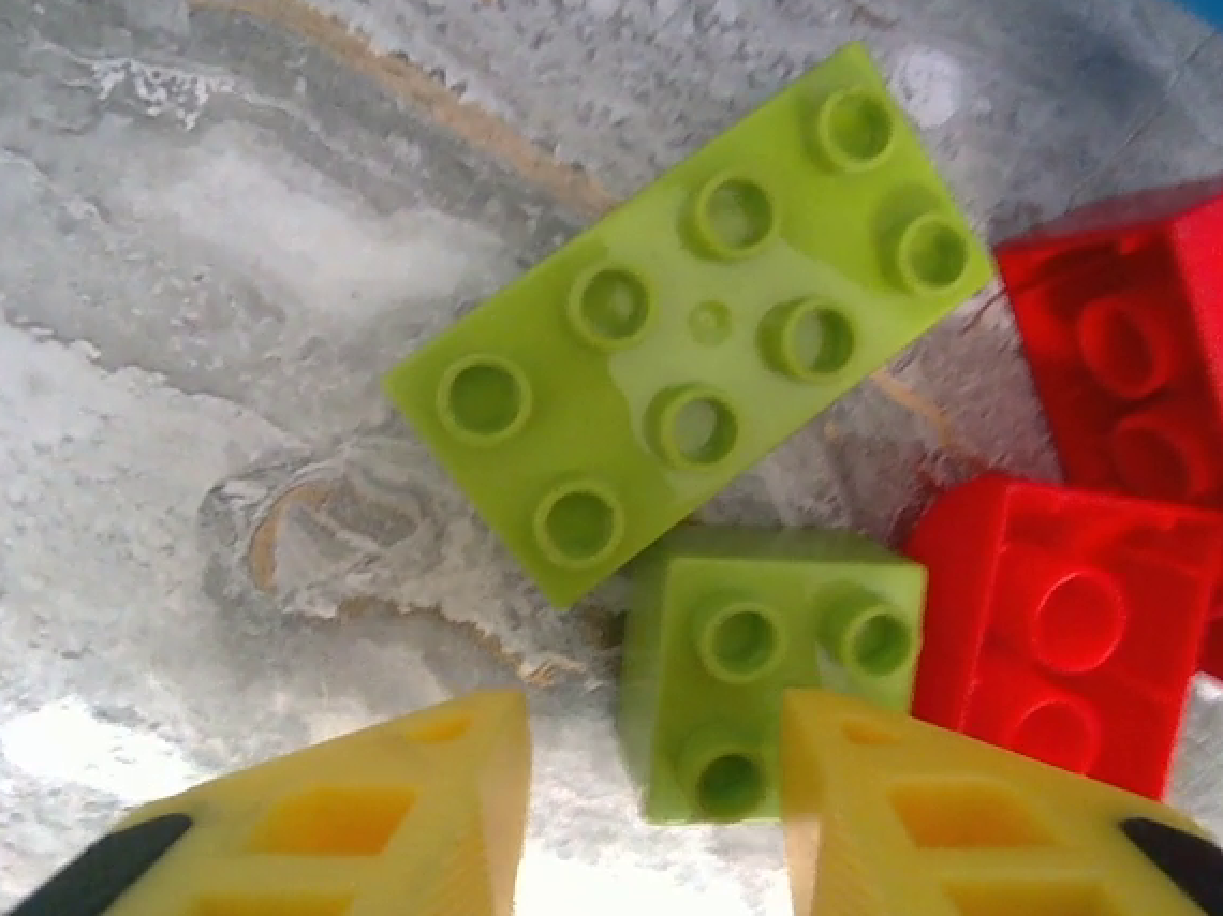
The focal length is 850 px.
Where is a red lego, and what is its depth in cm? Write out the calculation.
Location: (1069, 595)
Edges: (927, 587), (1199, 658)
Span in pixels = sqrt((1199 - 927)^2 + (658 - 587)^2) = 281 px
True span: about 3.5 cm
Depth = focal length * true span / span in pixels = 850 * 3.5 / 281 = 10.6 cm
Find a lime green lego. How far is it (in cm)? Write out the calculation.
Location: (608, 391)
Edges: (471, 495), (922, 148)
Span in pixels = sqrt((922 - 471)^2 + (495 - 148)^2) = 569 px
True span: about 6.2 cm
Depth = focal length * true span / span in pixels = 850 * 6.2 / 569 = 9.3 cm
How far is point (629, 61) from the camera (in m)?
0.105
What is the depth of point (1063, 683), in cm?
10.4
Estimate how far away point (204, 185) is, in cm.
9.7
